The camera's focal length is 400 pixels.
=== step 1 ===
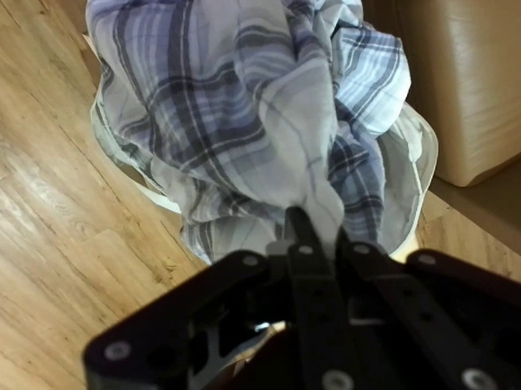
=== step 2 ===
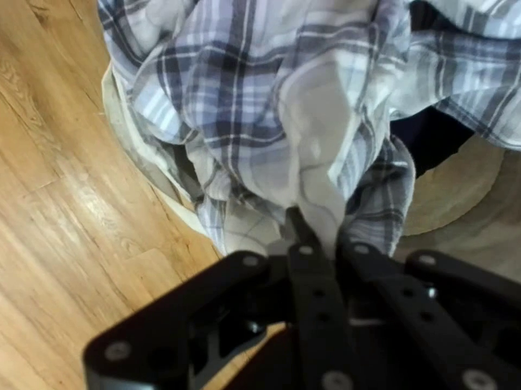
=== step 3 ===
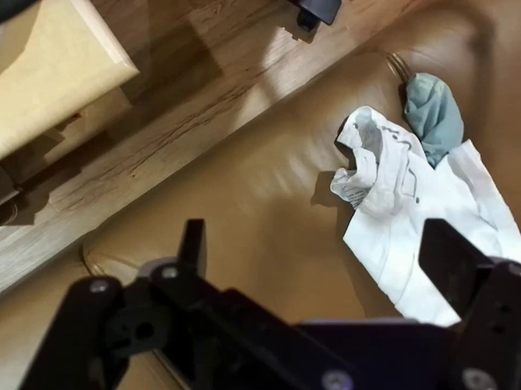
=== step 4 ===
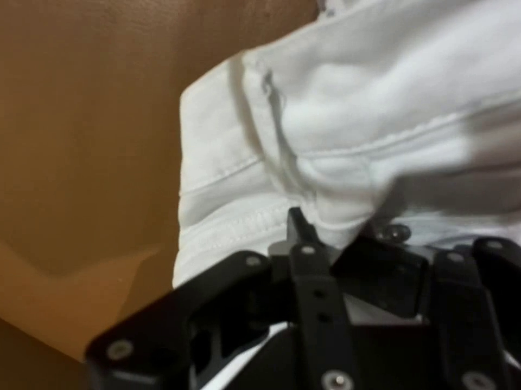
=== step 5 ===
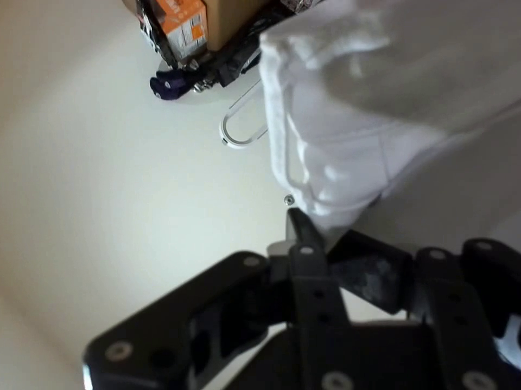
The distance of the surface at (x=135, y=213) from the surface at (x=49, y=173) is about 55cm.
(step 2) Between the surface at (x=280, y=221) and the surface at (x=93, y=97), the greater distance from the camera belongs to the surface at (x=93, y=97).
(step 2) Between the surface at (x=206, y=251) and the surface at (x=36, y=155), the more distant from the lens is the surface at (x=206, y=251).
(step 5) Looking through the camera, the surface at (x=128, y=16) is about 230cm away.
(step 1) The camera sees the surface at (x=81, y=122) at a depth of 118cm.
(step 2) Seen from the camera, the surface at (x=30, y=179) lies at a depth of 111cm.
